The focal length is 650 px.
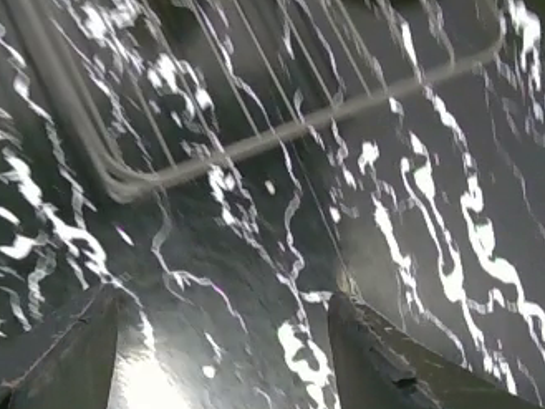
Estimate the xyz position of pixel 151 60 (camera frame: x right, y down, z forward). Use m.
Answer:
(-0.080, -0.095, 0.425)

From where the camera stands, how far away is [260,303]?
0.408m

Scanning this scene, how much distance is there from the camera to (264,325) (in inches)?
15.96

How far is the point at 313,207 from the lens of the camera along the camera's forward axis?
1.446 ft

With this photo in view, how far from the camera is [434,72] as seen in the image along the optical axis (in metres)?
0.511

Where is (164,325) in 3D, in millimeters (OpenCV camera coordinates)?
(-65, 73, 382)

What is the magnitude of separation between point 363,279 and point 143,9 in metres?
0.235

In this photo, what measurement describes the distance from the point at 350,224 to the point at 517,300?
143mm

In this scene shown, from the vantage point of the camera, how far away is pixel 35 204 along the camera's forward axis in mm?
373

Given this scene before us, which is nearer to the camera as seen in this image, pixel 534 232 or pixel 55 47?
pixel 55 47

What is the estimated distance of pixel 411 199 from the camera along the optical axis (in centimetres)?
47.2

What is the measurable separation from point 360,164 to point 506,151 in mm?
132

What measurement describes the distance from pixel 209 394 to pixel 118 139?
0.167 metres

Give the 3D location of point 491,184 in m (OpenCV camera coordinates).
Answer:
(0.166, -0.015, 0.502)

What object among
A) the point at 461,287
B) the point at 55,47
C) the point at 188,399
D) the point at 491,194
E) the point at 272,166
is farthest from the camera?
the point at 491,194

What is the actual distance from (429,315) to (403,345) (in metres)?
0.355

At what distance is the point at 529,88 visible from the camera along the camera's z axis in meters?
0.544

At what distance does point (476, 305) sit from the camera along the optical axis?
1.537 ft

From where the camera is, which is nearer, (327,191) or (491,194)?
(327,191)

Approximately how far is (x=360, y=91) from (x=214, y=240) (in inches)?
6.42

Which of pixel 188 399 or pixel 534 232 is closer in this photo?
pixel 188 399

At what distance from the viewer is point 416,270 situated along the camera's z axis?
1.501 ft

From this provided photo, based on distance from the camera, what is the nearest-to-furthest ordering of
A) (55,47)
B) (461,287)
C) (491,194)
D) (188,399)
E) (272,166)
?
1. (188,399)
2. (55,47)
3. (272,166)
4. (461,287)
5. (491,194)
